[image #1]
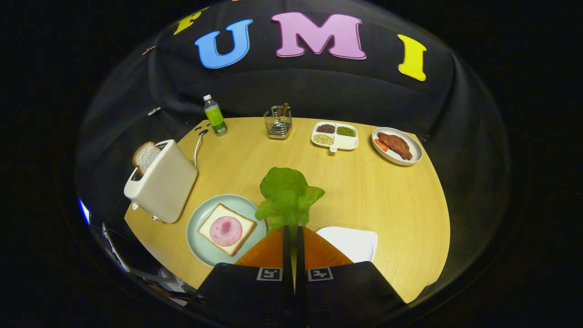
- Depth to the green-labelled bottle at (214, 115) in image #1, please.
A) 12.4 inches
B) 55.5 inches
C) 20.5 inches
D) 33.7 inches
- C
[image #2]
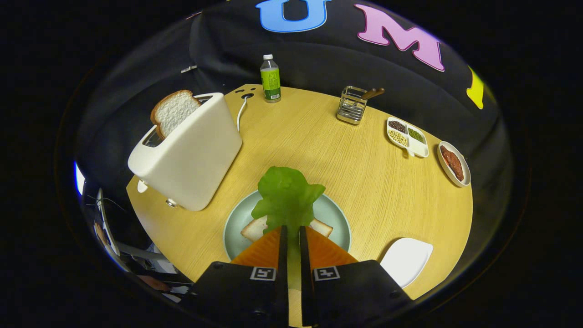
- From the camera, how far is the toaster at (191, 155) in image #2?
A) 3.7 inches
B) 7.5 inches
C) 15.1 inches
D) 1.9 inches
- B
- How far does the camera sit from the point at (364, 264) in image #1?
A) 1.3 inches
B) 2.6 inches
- B
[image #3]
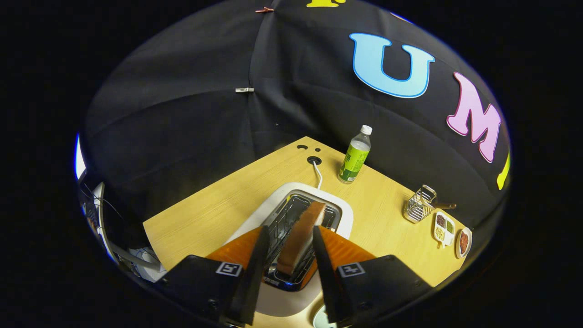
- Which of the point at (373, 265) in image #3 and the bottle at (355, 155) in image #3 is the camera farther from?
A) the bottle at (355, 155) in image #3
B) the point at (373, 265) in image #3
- A
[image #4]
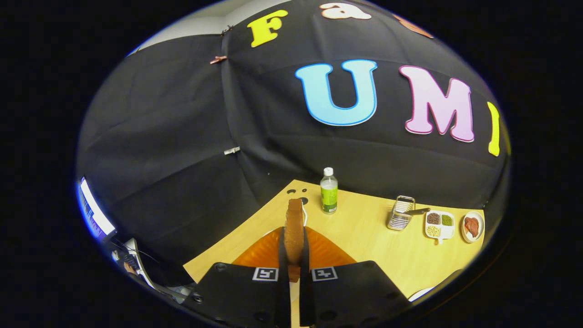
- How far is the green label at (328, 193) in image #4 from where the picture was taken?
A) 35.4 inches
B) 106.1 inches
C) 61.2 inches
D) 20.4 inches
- D
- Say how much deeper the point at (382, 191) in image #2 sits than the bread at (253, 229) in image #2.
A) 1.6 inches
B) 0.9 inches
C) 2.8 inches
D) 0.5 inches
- C
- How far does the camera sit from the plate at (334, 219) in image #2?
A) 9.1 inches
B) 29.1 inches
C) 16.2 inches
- A
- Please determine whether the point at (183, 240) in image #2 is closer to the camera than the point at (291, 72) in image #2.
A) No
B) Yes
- B
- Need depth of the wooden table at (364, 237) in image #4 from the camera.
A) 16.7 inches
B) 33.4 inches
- A
